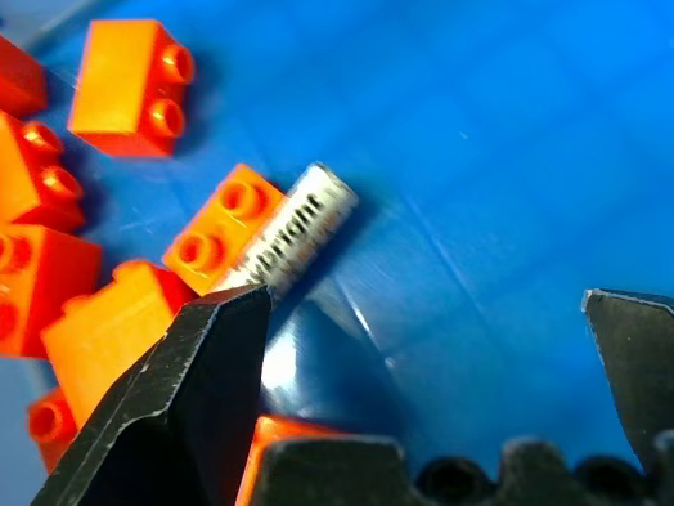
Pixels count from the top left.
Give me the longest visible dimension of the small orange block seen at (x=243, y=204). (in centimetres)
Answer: Approx. 2.9 cm
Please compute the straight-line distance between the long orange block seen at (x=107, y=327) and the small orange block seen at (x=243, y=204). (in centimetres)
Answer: Approx. 4.0 cm
